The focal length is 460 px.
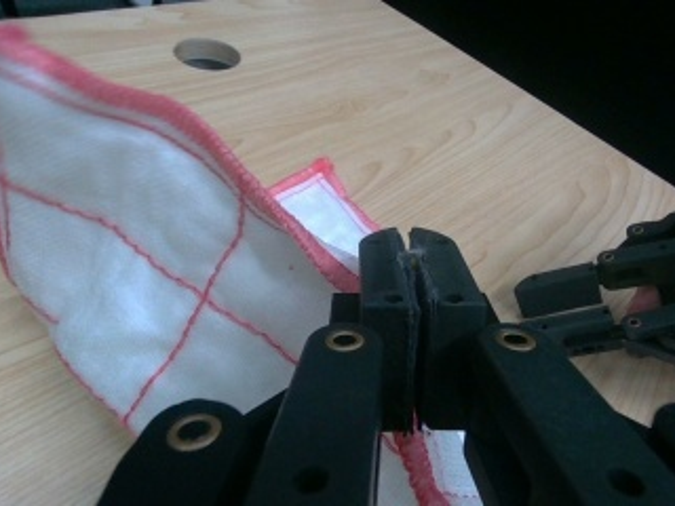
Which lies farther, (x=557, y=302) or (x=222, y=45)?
(x=222, y=45)

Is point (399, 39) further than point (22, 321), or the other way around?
point (399, 39)

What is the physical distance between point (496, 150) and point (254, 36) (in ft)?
0.741

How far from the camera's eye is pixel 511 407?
59mm

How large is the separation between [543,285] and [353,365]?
191 millimetres

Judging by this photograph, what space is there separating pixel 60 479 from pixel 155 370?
4.5cm

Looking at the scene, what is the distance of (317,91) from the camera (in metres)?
0.357

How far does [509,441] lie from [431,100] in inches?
14.34

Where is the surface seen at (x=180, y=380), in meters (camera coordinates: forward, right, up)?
(0.170, -0.057, -0.047)

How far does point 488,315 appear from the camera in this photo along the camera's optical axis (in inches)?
3.15

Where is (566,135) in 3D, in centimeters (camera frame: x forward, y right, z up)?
(39.4, 20.3, 10.4)

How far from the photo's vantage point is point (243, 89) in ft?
1.107

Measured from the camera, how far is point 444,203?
297 mm

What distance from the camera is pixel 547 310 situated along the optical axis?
23.3 cm

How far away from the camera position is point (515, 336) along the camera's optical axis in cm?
7.3

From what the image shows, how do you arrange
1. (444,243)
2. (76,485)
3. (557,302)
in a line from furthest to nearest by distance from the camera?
(557,302), (76,485), (444,243)

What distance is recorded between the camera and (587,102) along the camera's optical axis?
21.60 inches
